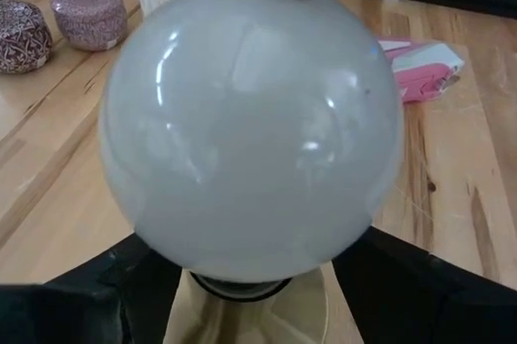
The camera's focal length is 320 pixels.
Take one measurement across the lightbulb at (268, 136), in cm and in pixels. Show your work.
Physical size ≈ 6.4 cm
Edges: (101, 136), (402, 136)
Apparent size = 402 - 101 = 301 px
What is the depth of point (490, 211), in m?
0.211
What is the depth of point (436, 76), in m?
0.250
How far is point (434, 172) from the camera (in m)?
0.229
